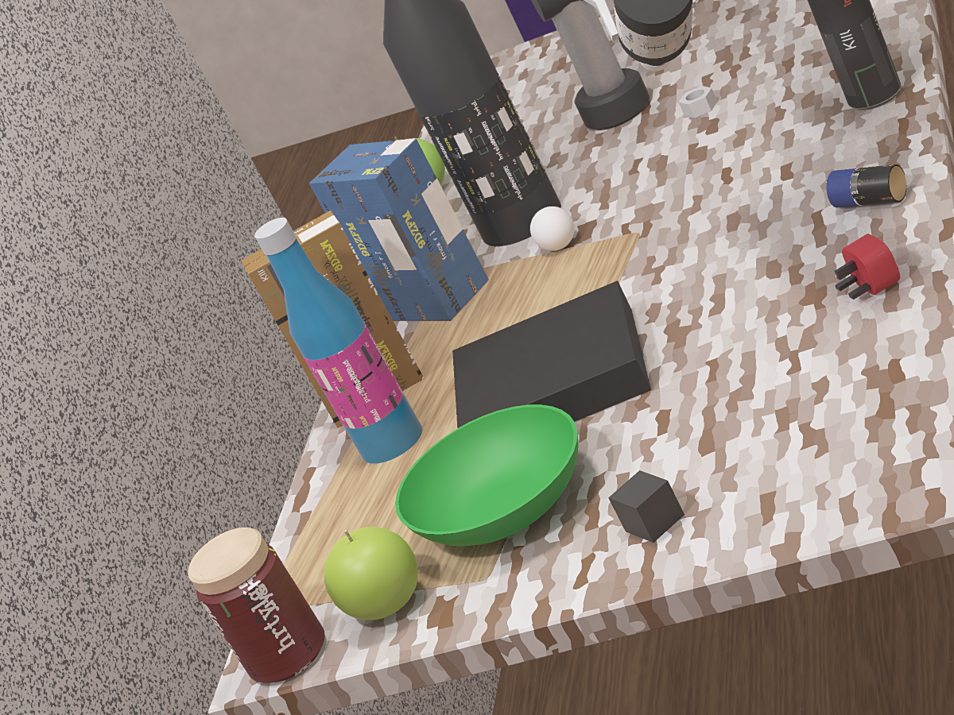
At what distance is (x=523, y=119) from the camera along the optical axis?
2207mm

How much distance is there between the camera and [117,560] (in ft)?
6.548

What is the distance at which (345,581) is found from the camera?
1461mm

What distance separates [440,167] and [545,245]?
0.283 metres

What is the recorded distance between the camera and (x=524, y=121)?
220.0cm

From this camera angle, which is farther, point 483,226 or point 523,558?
point 483,226

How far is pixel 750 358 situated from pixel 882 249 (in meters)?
0.136

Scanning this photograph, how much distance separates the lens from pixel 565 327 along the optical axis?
1.682 metres

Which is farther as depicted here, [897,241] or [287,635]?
[897,241]

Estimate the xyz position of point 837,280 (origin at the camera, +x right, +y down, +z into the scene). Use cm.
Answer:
(30.0, -6.4, 161.7)

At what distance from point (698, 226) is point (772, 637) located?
100.7 cm

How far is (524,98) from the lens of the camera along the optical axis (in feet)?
7.409

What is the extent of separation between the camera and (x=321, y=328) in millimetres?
1631

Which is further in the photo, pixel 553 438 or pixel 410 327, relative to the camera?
pixel 410 327

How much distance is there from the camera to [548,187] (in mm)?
1950

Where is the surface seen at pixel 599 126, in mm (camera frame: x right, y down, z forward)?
(131, -247, 2079)

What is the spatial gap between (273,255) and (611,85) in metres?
0.588
